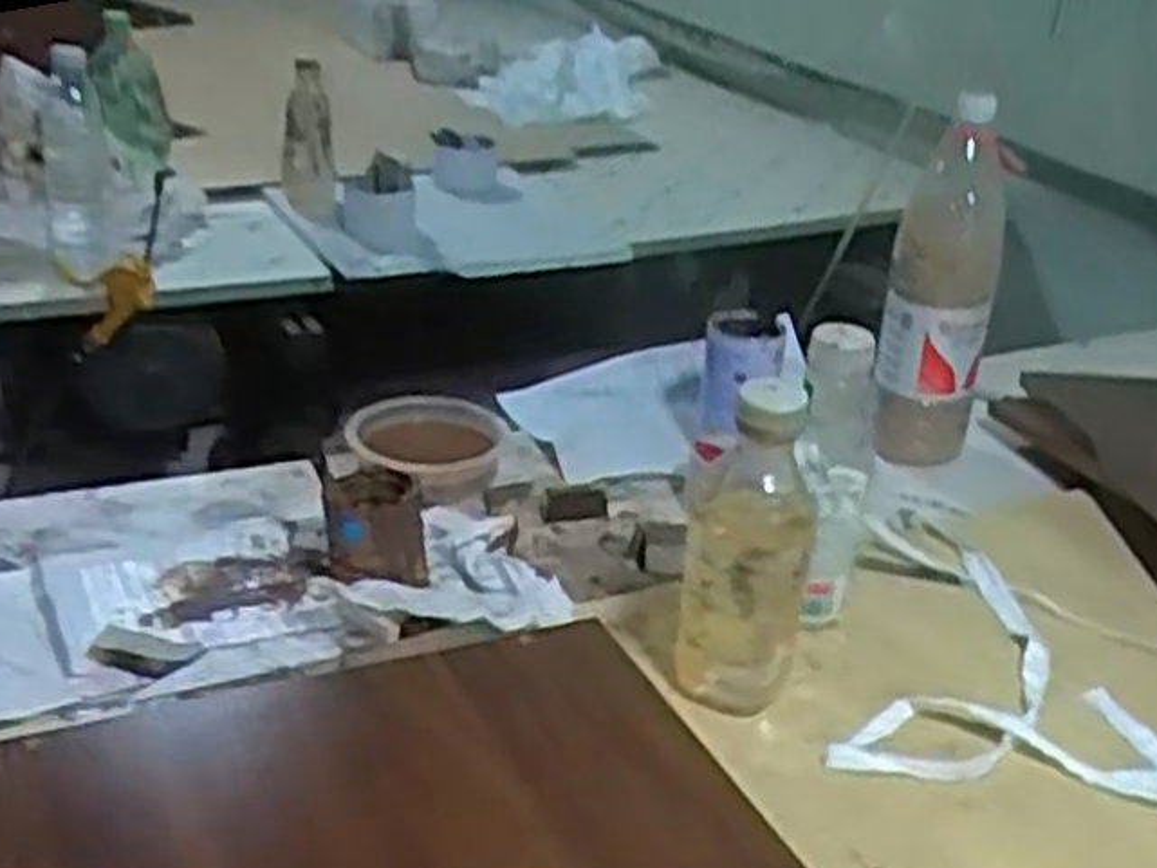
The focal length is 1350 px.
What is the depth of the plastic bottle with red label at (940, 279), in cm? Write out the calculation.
Opposite edges: (974, 90), (912, 467)
True size ≈ 32.8 cm
Size in pixels = √((974 - 912)² + (467 - 90)²) = 382 px
Depth = focal length · true size / size in pixels = 1350 · 32.8 / 382 = 115.9 cm
